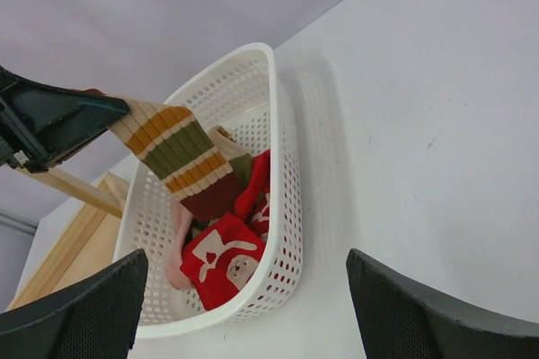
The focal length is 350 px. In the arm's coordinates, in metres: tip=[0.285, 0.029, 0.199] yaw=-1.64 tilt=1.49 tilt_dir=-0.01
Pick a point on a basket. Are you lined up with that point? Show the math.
Basket: at (238, 94)
Where the gripper would land if lowered straight down: (396, 342)
Error right in the picture ≈ -0.124 m
Error up in the picture ≈ 0.356 m
Picture right, in the arm's axes = (cos(yaw), sin(yaw)) = (cos(-1.64), sin(-1.64)) = (-0.069, -0.998)
Picture up, in the arm's axes = (-sin(yaw), cos(yaw)) = (0.998, -0.069)
Move = error right × picture right + error up × picture up = -0.124 × (-0.069, -0.998) + 0.356 × (0.998, -0.069) = (0.364, 0.099) m
New position = tip + move = (0.285, 0.029) + (0.364, 0.099) = (0.649, 0.128) m
Length of the move = √(0.364² + 0.099²) = 0.377 m
Lined up (within 0.02 m)? 0.377 ≥ 0.02, so no
